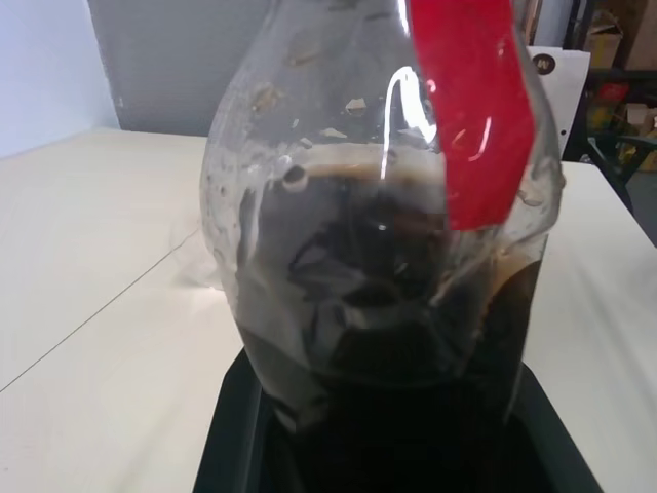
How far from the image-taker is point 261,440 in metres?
0.061

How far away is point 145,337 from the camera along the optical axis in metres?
0.259

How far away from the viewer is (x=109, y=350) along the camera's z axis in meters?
0.248

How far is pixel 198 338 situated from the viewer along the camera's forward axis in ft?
0.846

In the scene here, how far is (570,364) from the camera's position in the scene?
0.238 m

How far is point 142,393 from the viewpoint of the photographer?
8.64 inches

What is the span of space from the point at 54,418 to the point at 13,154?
0.585 m

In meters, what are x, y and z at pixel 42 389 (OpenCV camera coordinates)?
(-0.159, 0.079, 0.222)

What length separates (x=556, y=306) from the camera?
0.282m

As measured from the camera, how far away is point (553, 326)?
10.44 inches

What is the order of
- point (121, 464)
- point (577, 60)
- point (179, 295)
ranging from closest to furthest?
point (121, 464) → point (179, 295) → point (577, 60)

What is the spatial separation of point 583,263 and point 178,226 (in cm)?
36.0

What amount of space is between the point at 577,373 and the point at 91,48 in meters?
0.847

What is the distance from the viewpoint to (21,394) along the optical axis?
219mm

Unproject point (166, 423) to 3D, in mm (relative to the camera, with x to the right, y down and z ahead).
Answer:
(-82, 89, 202)

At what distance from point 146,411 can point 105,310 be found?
0.104 meters

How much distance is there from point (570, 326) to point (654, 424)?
0.241 feet

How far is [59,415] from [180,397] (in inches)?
2.40

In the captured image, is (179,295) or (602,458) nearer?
(602,458)

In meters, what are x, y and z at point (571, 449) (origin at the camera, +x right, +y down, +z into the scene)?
(0.038, 0.032, 0.063)

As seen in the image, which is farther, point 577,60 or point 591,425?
point 577,60

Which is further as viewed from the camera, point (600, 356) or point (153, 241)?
point (153, 241)

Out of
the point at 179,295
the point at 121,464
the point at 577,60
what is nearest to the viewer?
the point at 121,464
